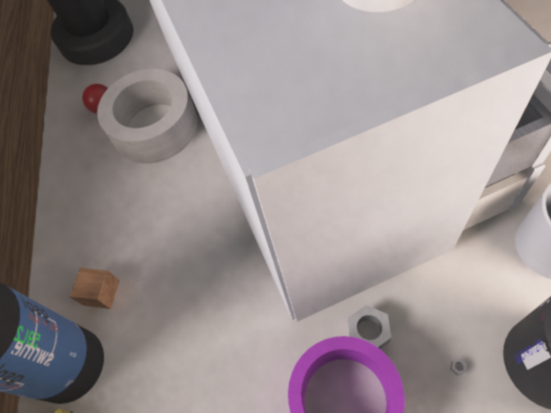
[request] From where this photo was taken, how far away is the nut @ x=373, y=317?
[A] 474 millimetres
[B] 843 millimetres
[reply] A
[request] I need to know which of the spot at pixel x=512, y=152 and the spot at pixel x=106, y=17 is farther from the camera.
[A] the spot at pixel x=512, y=152
[B] the spot at pixel x=106, y=17
[reply] B
[request] please estimate depth for the spot at pixel x=194, y=237
[A] 557 millimetres
[B] 83 millimetres
[C] 296 millimetres
[D] 157 millimetres
[reply] A
